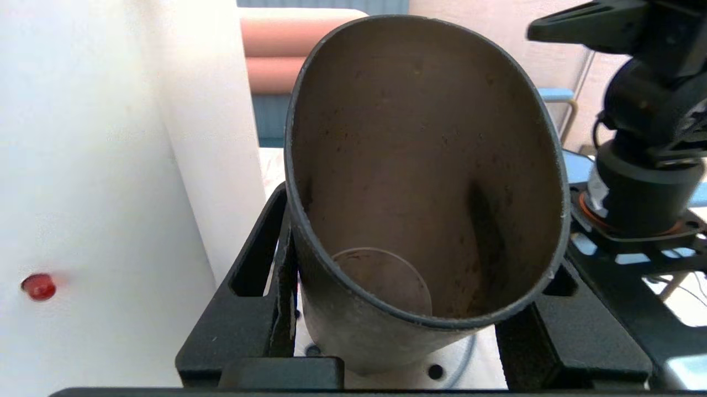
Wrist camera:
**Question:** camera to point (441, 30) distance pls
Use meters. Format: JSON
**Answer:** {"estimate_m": 0.101}

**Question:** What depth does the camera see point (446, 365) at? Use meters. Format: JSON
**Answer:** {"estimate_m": 0.176}

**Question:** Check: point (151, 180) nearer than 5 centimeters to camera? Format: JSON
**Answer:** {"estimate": false}

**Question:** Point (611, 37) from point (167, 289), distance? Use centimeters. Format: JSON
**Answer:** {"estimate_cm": 33.0}

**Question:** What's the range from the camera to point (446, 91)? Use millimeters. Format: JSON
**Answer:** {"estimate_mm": 114}

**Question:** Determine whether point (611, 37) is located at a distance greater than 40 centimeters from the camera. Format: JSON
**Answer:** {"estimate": false}

